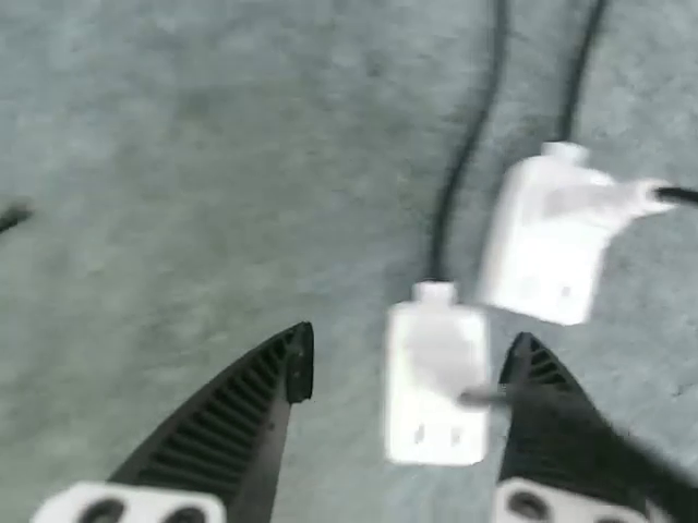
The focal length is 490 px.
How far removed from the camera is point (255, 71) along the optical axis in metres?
0.16

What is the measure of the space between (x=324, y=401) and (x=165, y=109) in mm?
111

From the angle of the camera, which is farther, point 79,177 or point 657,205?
point 79,177

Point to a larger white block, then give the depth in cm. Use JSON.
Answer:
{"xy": [545, 248], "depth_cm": 15.8}

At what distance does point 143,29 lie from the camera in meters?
0.16

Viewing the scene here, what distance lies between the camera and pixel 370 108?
0.17m

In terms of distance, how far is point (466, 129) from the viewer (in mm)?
172

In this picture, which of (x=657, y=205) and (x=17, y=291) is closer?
(x=657, y=205)

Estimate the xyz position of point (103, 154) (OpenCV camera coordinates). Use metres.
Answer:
(-0.078, -0.033, 0.161)

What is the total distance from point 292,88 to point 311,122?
12 millimetres

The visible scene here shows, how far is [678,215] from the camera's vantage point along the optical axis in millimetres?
185

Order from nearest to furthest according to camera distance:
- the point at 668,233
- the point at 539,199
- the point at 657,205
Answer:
1. the point at 657,205
2. the point at 539,199
3. the point at 668,233

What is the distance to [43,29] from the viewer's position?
0.517ft

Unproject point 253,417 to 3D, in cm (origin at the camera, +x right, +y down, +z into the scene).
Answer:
(-1.7, 3.1, 9.6)

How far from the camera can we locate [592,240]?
15.5 cm

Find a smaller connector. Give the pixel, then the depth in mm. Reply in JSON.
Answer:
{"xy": [436, 381], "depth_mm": 136}

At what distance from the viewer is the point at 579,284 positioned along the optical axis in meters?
0.16

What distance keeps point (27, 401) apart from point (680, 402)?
0.23m

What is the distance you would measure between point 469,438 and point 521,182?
81mm
